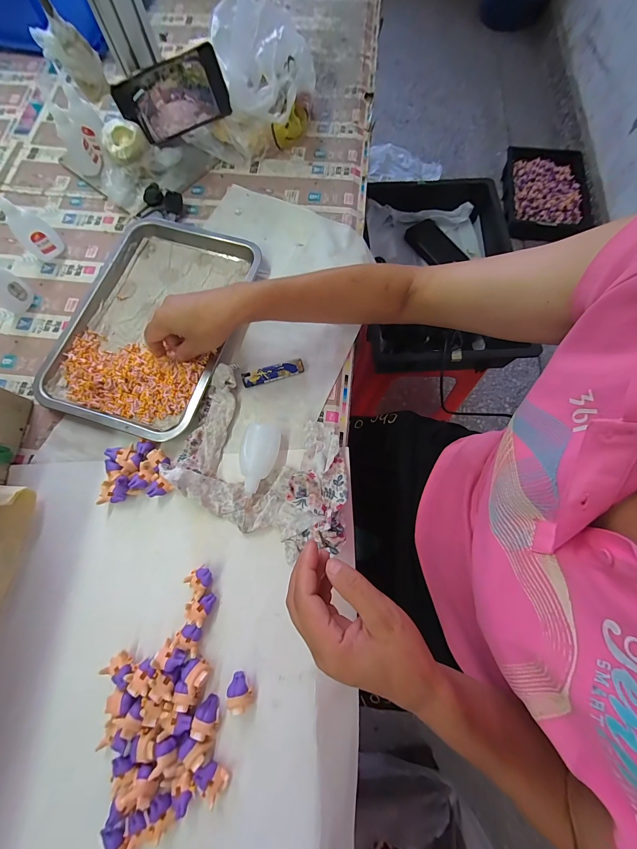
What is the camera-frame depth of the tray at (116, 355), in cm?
43.0
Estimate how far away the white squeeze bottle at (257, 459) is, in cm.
37.2
